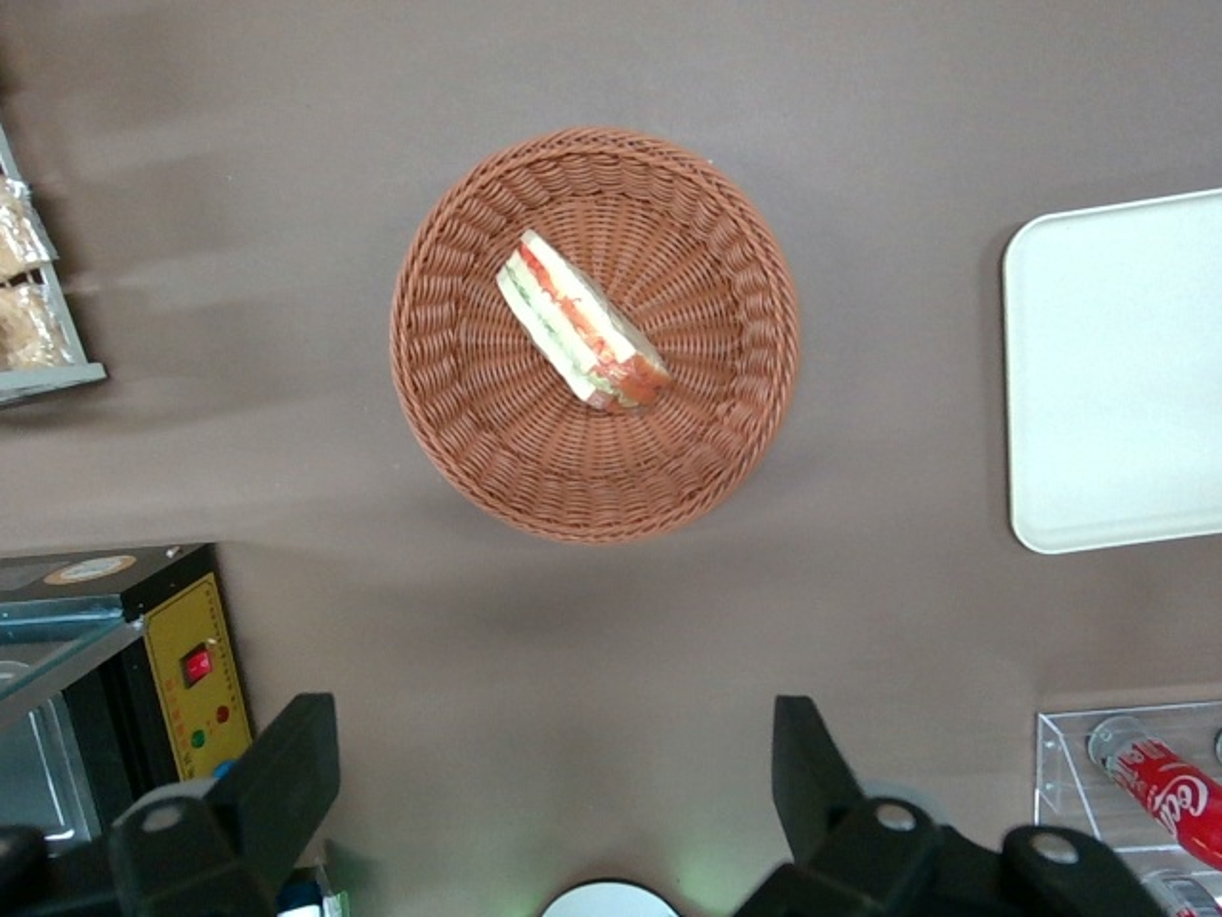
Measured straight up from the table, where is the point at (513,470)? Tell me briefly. Its height is 2.4 centimetres.
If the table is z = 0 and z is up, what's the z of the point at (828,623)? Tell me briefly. Its height is 0.0 centimetres.
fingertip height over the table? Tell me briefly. I'd estimate 44.5 centimetres.
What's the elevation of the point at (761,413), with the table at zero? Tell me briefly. Its height is 5.1 centimetres.
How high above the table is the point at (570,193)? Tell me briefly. Its height is 1.9 centimetres.
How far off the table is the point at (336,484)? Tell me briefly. Its height is 0.0 centimetres.
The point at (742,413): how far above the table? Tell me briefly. It's 3.4 centimetres up.
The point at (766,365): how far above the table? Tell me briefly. Its height is 4.6 centimetres.
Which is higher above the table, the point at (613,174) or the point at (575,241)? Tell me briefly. It's the point at (613,174).
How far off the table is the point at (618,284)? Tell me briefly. Its height is 2.3 centimetres.
